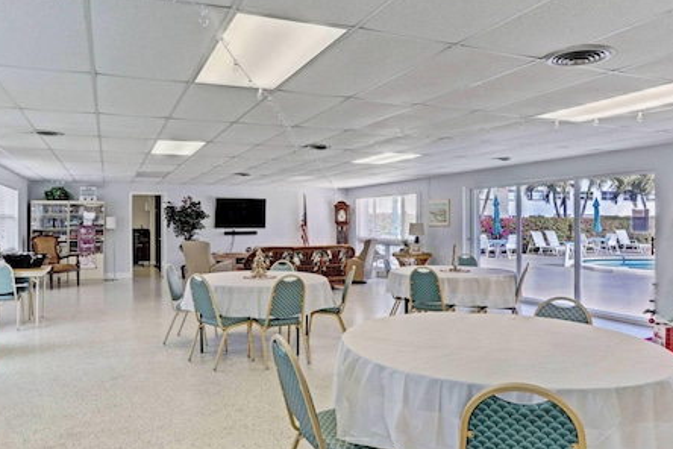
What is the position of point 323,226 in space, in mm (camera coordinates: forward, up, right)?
(14854, -63, -415)

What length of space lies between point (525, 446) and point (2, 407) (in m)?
3.70

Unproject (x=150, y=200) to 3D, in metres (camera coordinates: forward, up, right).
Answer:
(15.89, 0.76, -6.00)

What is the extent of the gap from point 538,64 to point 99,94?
3277mm

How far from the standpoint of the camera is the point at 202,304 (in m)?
4.92

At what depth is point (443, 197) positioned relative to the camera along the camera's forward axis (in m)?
10.9

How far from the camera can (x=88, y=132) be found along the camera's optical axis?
18.4 feet

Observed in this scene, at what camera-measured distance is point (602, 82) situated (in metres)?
3.87

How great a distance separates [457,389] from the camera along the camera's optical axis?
1.99 m

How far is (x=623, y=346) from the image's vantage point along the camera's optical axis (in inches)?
102

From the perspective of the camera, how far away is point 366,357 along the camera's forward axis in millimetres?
2281

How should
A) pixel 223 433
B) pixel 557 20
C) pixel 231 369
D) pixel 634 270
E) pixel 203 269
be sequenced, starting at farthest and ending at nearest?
pixel 203 269 > pixel 634 270 > pixel 231 369 > pixel 223 433 > pixel 557 20

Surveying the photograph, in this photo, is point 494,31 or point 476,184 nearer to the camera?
point 494,31

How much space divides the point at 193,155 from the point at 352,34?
5219 mm

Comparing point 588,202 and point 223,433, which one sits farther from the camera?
point 588,202

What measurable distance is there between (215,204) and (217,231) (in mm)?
743

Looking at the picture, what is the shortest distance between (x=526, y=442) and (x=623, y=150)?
6.88 metres

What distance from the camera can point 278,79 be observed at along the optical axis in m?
3.68

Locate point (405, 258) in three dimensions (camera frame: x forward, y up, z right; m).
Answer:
(10.72, -0.71, 1.40)

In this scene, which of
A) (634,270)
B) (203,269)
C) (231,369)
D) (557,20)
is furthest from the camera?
(203,269)

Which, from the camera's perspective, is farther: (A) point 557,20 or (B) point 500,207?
(B) point 500,207

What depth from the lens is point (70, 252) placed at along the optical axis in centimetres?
1183

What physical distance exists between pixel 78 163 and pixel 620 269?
906 centimetres
